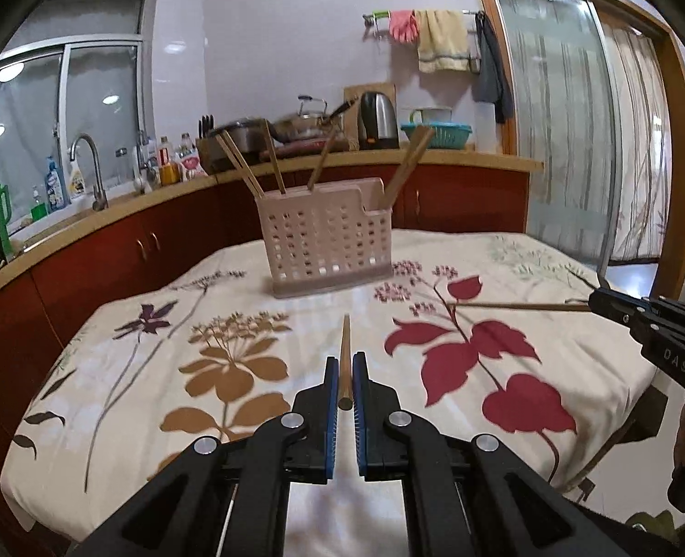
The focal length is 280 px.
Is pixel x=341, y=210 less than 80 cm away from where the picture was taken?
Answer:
yes
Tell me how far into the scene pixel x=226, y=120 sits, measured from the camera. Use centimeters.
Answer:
145.4
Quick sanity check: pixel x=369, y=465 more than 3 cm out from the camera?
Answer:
yes
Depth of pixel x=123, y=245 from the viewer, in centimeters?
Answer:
64.2
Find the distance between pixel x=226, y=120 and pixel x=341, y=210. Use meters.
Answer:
1.592
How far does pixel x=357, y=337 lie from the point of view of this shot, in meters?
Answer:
0.306
